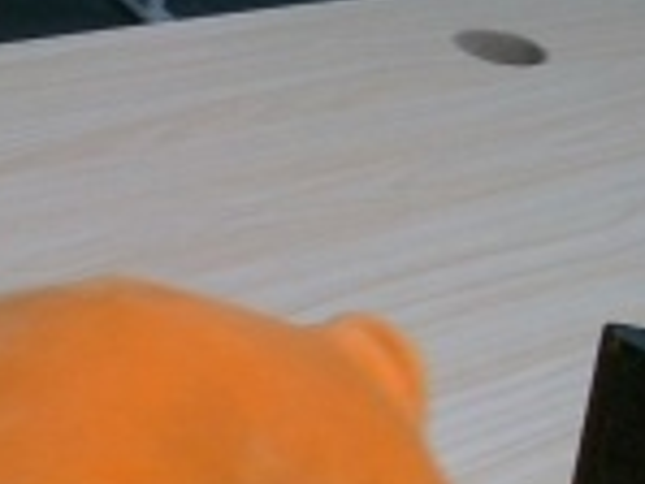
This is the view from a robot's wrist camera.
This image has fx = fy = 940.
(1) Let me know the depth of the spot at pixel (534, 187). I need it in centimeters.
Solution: roughly 42.5 cm
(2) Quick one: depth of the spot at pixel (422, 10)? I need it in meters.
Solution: roughly 0.584 m
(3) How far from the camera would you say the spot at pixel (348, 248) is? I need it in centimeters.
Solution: roughly 35.9 cm
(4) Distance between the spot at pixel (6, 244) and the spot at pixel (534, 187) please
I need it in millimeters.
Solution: roughly 223 mm
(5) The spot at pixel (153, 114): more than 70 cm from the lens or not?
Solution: no
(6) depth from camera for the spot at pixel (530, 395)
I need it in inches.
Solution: roughly 12.2 in
